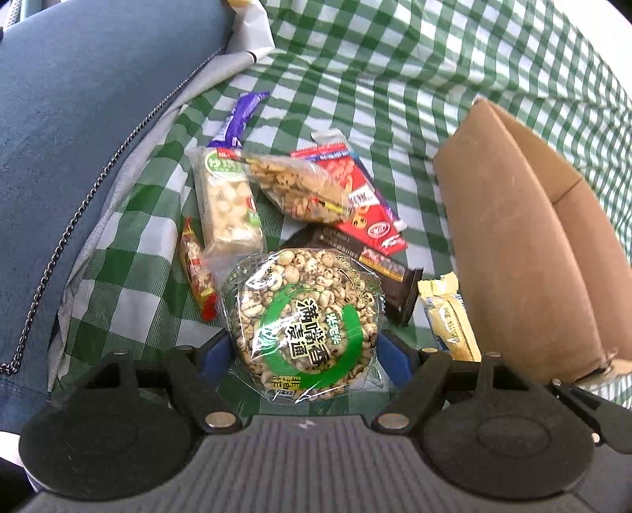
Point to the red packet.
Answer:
(356, 197)

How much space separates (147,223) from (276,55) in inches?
16.62

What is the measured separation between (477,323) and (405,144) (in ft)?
0.894

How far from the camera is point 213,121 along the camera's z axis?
30.6cm

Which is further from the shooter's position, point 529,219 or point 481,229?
point 481,229

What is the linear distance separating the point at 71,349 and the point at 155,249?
0.098 metres

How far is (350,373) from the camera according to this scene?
0.429 feet

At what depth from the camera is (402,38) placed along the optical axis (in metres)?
0.392

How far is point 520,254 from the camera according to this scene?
8.15 inches

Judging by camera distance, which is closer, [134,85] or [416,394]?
[416,394]

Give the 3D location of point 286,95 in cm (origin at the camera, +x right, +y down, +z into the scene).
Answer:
(-3.2, -23.8, 36.7)

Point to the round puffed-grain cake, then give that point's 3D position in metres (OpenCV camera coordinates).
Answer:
(304, 320), at (-0.002, 0.025, 0.129)

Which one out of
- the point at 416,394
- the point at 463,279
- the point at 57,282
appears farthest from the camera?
the point at 463,279

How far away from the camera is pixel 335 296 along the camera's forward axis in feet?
0.449

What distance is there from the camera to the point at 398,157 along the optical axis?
37.6cm

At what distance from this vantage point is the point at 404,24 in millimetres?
367

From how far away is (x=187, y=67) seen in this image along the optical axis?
0.280 meters

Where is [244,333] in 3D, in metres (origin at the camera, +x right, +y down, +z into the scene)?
(-0.028, 0.030, 0.124)

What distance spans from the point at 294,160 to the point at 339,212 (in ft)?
0.184
